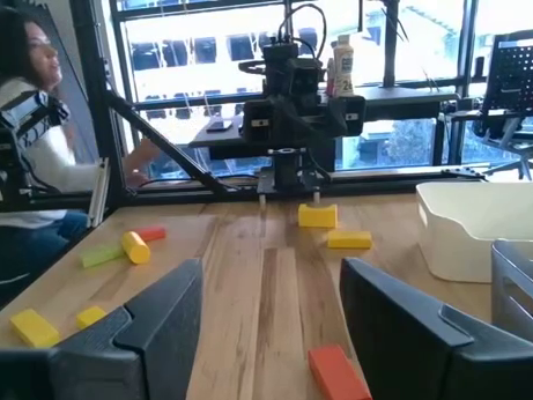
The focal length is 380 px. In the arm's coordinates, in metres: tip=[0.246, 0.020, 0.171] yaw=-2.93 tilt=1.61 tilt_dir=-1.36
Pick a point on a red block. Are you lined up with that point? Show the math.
Red block: pixel (340, 383)
Spot straight below the gripper: below the picture
Offset right in the picture ≈ 0.055 m
Offset up in the picture ≈ 0.137 m
Picture right, in the arm's axes = (cos(yaw), sin(yaw)) = (cos(-2.93), sin(-2.93)) = (-0.978, -0.210)
Picture up, in the arm's axes = (-sin(yaw), cos(yaw)) = (0.210, -0.978)
Move = offset right × picture right + offset up × picture up = 0.055 × (-0.978, -0.210) + 0.137 × (0.210, -0.978) = (-0.025, -0.146) m
New position = tip + move = (0.246, 0.020) + (-0.025, -0.146) = (0.221, -0.126) m
Distance to move = √((-0.025)² + (-0.146)²) = 0.148 m
Lined up (within 0.02 m)? 0.148 ≥ 0.02, so no
